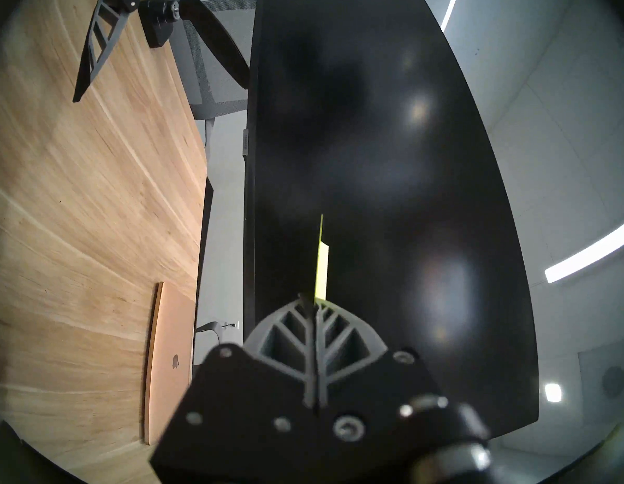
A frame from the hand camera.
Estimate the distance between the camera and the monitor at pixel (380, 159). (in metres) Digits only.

0.335

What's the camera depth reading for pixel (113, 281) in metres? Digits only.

0.348

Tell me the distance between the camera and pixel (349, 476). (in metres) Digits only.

0.041

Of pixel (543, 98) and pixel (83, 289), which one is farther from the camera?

pixel (543, 98)

